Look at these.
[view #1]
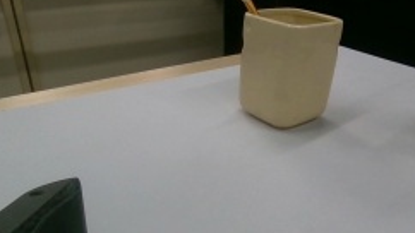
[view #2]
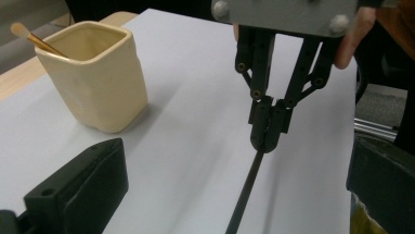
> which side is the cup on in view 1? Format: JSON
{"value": "right"}
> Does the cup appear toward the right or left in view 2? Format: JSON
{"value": "left"}
